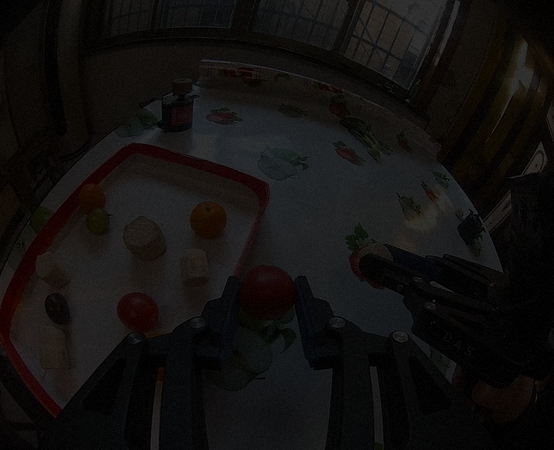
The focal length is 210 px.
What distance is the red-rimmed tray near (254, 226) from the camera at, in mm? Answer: 208
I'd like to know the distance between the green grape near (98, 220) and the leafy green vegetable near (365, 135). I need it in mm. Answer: 566
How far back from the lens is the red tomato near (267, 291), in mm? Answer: 103
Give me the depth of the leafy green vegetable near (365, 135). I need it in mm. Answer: 468
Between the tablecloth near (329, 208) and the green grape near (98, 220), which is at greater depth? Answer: tablecloth
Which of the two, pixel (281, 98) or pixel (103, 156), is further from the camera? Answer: pixel (281, 98)
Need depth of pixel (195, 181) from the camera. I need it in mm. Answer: 251
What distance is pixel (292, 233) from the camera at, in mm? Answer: 241
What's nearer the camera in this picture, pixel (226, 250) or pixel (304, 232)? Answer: pixel (226, 250)
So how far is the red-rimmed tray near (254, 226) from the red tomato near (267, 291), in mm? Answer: 111
